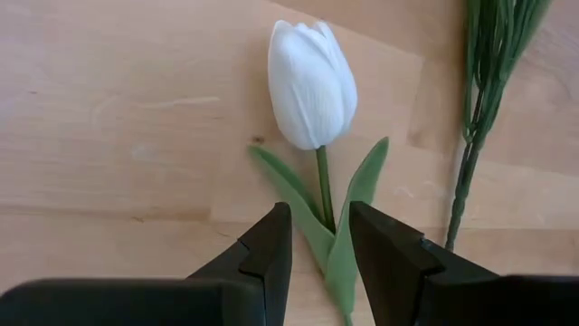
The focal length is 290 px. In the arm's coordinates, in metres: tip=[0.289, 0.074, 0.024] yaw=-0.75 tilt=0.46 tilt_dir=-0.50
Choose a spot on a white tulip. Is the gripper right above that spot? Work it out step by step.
White tulip: pixel (311, 86)
Where the gripper would land: (284, 192)
Gap right in the image ≈ 0.004 m
Gap up in the image ≈ 0.047 m
Image right, in the arm's axes = (cos(yaw), sin(yaw)) = (cos(-0.75), sin(-0.75)) = (0.732, -0.682)
Image up, in the arm's axes = (-sin(yaw), cos(yaw)) = (0.682, 0.732)
Move = gap right * image right + gap up * image up = 0.004 * (0.732, -0.682) + 0.047 * (0.682, 0.732) = (0.035, 0.032) m
New position = tip + move = (0.289, 0.074) + (0.035, 0.032) = (0.324, 0.106) m
Distance to move = sqrt(0.035^2 + 0.032^2) = 0.047 m
Lined up (within 0.02 m)? 0.047 >= 0.02, so no
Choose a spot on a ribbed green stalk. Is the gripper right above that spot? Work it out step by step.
Ribbed green stalk: pixel (475, 127)
Where the gripper would land: (284, 192)
Gap right in the image ≈ 0.123 m
Gap up in the image ≈ 0.025 m
Image right, in the arm's axes = (cos(yaw), sin(yaw)) = (cos(-0.75), sin(-0.75)) = (0.732, -0.682)
Image up, in the arm's axes = (-sin(yaw), cos(yaw)) = (0.682, 0.732)
Move = gap right * image right + gap up * image up = 0.123 * (0.732, -0.682) + 0.025 * (0.682, 0.732) = (0.107, -0.066) m
New position = tip + move = (0.289, 0.074) + (0.107, -0.066) = (0.396, 0.008) m
Distance to move = sqrt(0.107^2 + (-0.066)^2) = 0.126 m
Lined up (within 0.02 m)? 0.126 >= 0.02, so no
